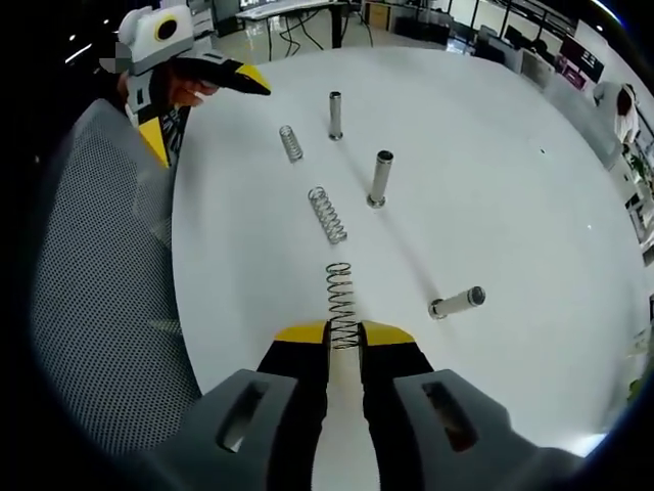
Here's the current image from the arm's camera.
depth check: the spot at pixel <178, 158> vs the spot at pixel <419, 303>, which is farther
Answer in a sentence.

Ranking the spot at pixel <178, 158> and the spot at pixel <419, 303> by depth, the farther comes out as the spot at pixel <178, 158>.

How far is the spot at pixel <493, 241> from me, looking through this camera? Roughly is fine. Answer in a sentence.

The photo places the spot at pixel <493, 241> at a depth of 0.18 m.

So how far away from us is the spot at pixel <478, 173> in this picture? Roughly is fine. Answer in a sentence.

The spot at pixel <478, 173> sits 0.23 m from the camera.

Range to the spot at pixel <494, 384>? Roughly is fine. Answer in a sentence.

The range from the camera to the spot at pixel <494, 384> is 0.12 m.

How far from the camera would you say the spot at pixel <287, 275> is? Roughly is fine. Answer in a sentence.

The range from the camera to the spot at pixel <287, 275> is 0.17 m.

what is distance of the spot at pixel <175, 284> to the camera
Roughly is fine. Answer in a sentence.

The spot at pixel <175, 284> lies at roughly 0.16 m from the camera.

